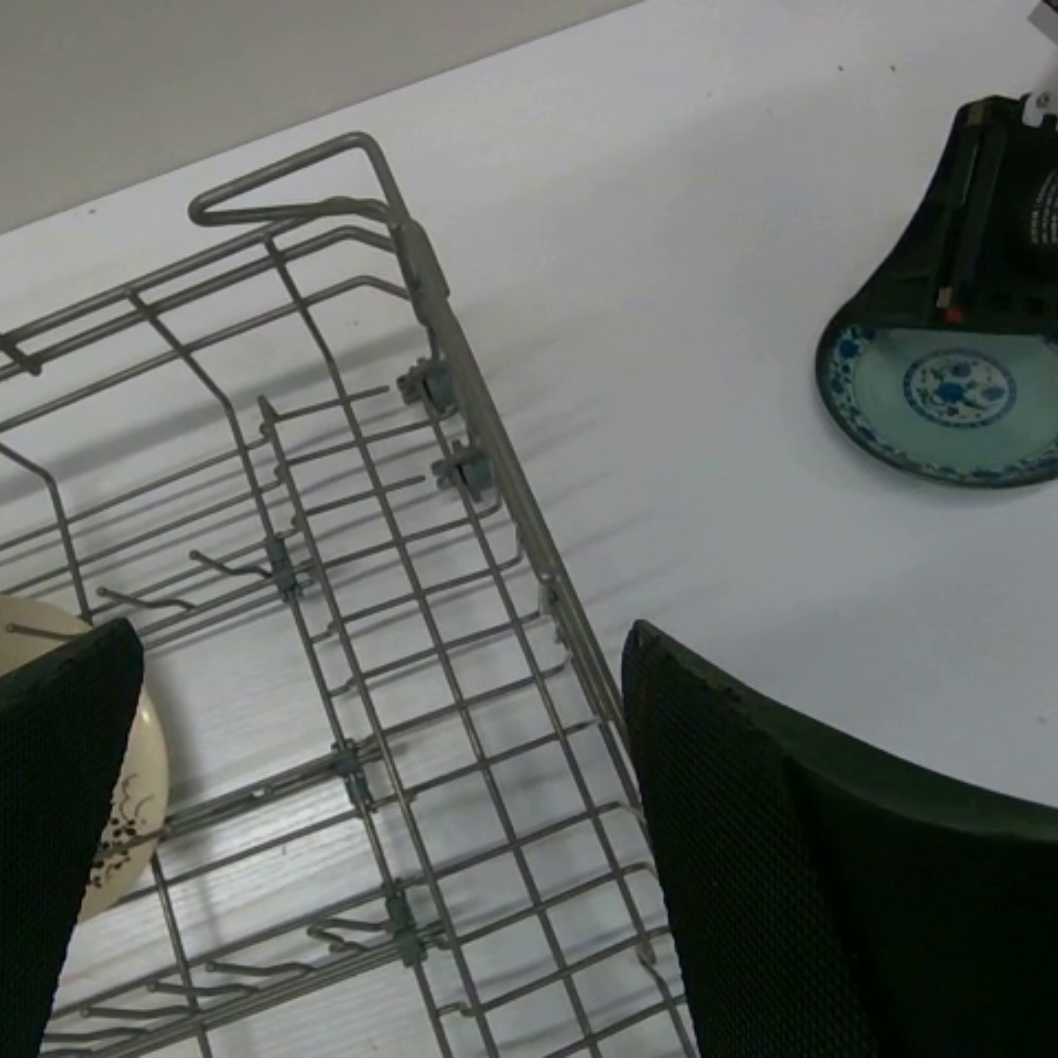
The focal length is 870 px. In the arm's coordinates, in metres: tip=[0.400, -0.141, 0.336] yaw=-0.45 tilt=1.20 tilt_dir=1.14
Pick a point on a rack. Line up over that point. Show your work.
Rack: pixel (289, 505)
Where the gripper would land: (438, 758)
Offset right in the image: about -0.084 m
Offset up in the image: about 0.139 m
Image right, in the arm's axes = (cos(yaw), sin(yaw)) = (cos(-0.45), sin(-0.45)) = (0.900, -0.435)
Image up, in the arm's axes = (-sin(yaw), cos(yaw)) = (0.435, 0.900)
Move = offset right * image right + offset up * image up = -0.084 * (0.900, -0.435) + 0.139 * (0.435, 0.900) = (-0.015, 0.162) m
New position = tip + move = (0.400, -0.141) + (-0.015, 0.162) = (0.385, 0.021) m
Distance to move = sqrt((-0.015)^2 + 0.162^2) = 0.163 m
Lined up to begin with (within 0.02 m)? 0.163 >= 0.02, so no
